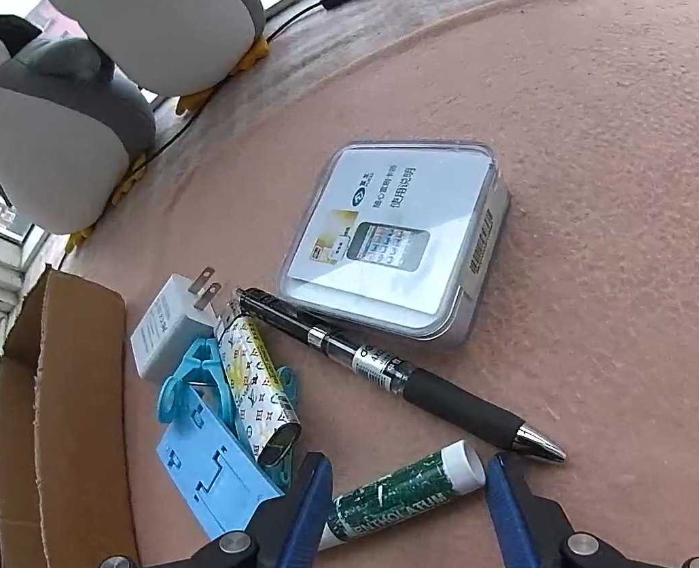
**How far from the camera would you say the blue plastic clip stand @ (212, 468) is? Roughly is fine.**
14 centimeters

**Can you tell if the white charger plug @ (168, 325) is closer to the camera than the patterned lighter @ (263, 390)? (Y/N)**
N

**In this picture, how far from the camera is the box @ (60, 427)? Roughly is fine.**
18 centimeters

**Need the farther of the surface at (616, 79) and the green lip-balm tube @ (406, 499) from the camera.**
the surface at (616, 79)

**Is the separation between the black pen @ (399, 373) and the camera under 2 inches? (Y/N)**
N

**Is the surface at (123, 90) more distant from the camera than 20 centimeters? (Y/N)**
Y

